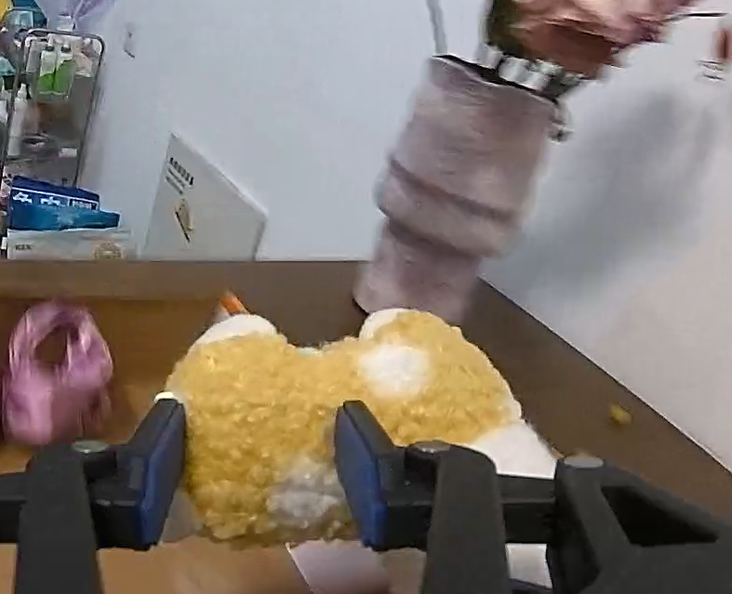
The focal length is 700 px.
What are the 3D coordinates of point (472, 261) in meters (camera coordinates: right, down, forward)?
(0.093, -0.030, 0.601)

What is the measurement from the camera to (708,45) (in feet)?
1.967

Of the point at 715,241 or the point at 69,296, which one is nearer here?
the point at 69,296

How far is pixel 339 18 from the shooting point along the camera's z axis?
3.425 feet

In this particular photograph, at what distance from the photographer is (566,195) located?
2.448 ft

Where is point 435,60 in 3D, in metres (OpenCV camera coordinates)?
(0.061, -0.194, 0.555)

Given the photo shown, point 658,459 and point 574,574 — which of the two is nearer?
point 574,574

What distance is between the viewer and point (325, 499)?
14.0 centimetres

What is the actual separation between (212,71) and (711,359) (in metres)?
1.095

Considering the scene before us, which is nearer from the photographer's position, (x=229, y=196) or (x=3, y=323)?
(x=3, y=323)

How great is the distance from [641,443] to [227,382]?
1.768 ft

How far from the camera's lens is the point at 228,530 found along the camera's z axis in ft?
0.443

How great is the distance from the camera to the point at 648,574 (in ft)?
0.225

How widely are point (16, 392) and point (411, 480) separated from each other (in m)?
0.290

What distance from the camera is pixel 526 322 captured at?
29.50 inches

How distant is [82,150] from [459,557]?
202.9 cm

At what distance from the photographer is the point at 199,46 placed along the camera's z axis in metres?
1.379

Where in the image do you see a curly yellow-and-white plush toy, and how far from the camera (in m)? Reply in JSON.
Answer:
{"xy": [400, 371], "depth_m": 0.160}
